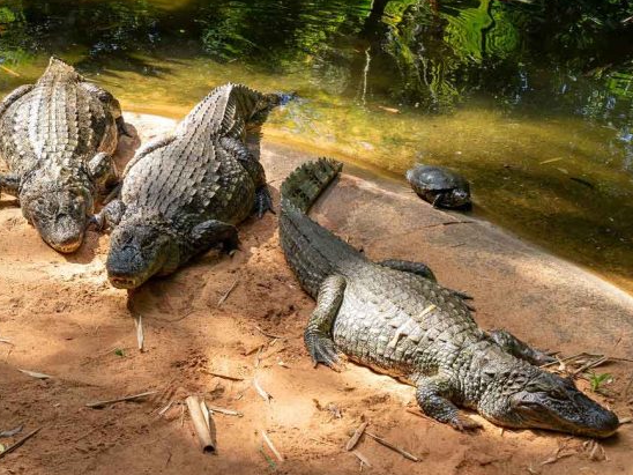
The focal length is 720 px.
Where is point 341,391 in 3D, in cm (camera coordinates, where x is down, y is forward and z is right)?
(90, 424, 14)

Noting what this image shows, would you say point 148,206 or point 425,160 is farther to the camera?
point 425,160

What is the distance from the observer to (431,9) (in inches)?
464

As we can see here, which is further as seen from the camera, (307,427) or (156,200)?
(156,200)

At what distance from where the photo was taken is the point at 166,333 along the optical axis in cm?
453

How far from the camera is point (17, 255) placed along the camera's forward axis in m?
5.29

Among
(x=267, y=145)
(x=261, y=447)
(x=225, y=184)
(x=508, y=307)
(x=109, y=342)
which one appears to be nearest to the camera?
(x=261, y=447)

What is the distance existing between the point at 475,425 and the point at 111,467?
6.58 ft

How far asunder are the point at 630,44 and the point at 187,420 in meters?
9.76

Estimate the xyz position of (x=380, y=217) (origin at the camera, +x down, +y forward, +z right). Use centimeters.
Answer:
(-17, 614, 54)

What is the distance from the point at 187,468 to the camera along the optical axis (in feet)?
11.3

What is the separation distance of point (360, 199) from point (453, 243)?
0.95 metres

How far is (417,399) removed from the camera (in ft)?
13.8

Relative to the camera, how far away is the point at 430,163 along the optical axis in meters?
7.39

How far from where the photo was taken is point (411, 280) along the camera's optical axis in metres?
4.89

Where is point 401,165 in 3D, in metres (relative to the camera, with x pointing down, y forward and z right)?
(-0.73, 7.36, 0.86)

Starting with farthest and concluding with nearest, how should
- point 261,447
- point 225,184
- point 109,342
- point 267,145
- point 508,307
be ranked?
point 267,145 → point 225,184 → point 508,307 → point 109,342 → point 261,447

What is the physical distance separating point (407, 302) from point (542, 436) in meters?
1.13

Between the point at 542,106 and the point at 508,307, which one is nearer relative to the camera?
the point at 508,307

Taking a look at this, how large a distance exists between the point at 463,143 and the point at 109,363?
4915 millimetres

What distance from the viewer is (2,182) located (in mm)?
5975

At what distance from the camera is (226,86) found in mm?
7707

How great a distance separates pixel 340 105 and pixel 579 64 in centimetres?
388
